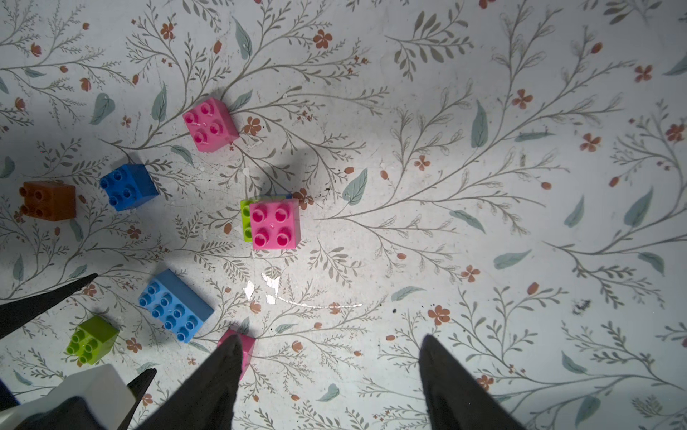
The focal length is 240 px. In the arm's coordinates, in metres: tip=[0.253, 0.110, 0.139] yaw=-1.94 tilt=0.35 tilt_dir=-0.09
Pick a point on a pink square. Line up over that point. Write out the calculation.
Pink square: pixel (208, 121)
Going straight down, the gripper lands at: (349, 249)
Offset right in the image ≈ -0.118 m
Offset up in the image ≈ 0.106 m
Image right, in the arm's axes = (cos(yaw), sin(yaw)) = (cos(-1.94), sin(-1.94)) = (-0.361, -0.933)
Image up, in the arm's axes = (-sin(yaw), cos(yaw)) = (0.933, -0.361)
Move = offset right × image right + offset up × image up = -0.118 × (-0.361, -0.933) + 0.106 × (0.933, -0.361) = (0.141, 0.072) m
Goal = tip + move = (0.253, 0.110) + (0.141, 0.072) = (0.394, 0.182) m
Length of the move = √(0.141² + 0.072²) = 0.158 m
Lined up before moving (within 0.02 m)? 0.158 ≥ 0.02, so no
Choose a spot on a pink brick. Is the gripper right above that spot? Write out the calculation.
Pink brick: pixel (251, 341)
Going straight down, the gripper lands at: (349, 249)
Offset right in the image ≈ -0.100 m
Offset up in the image ≈ -0.094 m
Image right, in the arm's axes = (cos(yaw), sin(yaw)) = (cos(-1.94), sin(-1.94)) = (-0.361, -0.933)
Image up, in the arm's axes = (-sin(yaw), cos(yaw)) = (0.933, -0.361)
Move = offset right × image right + offset up × image up = -0.100 × (-0.361, -0.933) + (-0.094) × (0.933, -0.361) = (-0.052, 0.127) m
Goal = tip + move = (0.253, 0.110) + (-0.052, 0.127) = (0.201, 0.237) m
Length of the move = √((-0.052)² + 0.127²) = 0.137 m
Lined up (within 0.02 m)? 0.137 ≥ 0.02, so no
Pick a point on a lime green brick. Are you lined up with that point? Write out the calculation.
Lime green brick: pixel (94, 338)
Going straight down, the gripper lands at: (349, 249)
Offset right in the image ≈ -0.264 m
Offset up in the image ≈ -0.093 m
Image right, in the arm's axes = (cos(yaw), sin(yaw)) = (cos(-1.94), sin(-1.94)) = (-0.361, -0.933)
Image up, in the arm's axes = (-sin(yaw), cos(yaw)) = (0.933, -0.361)
Move = offset right × image right + offset up × image up = -0.264 × (-0.361, -0.933) + (-0.093) × (0.933, -0.361) = (0.009, 0.280) m
Goal = tip + move = (0.253, 0.110) + (0.009, 0.280) = (0.262, 0.390) m
Length of the move = √(0.009² + 0.280²) = 0.280 m
Lined up (within 0.02 m)? 0.280 ≥ 0.02, so no
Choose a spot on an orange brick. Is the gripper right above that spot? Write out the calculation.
Orange brick: pixel (48, 197)
Going straight down, the gripper lands at: (349, 249)
Offset right in the image ≈ -0.286 m
Offset up in the image ≈ 0.044 m
Image right, in the arm's axes = (cos(yaw), sin(yaw)) = (cos(-1.94), sin(-1.94)) = (-0.361, -0.933)
Image up, in the arm's axes = (-sin(yaw), cos(yaw)) = (0.933, -0.361)
Move = offset right × image right + offset up × image up = -0.286 × (-0.361, -0.933) + 0.044 × (0.933, -0.361) = (0.144, 0.251) m
Goal = tip + move = (0.253, 0.110) + (0.144, 0.251) = (0.397, 0.361) m
Length of the move = √(0.144² + 0.251²) = 0.289 m
Lined up (within 0.02 m)? 0.289 ≥ 0.02, so no
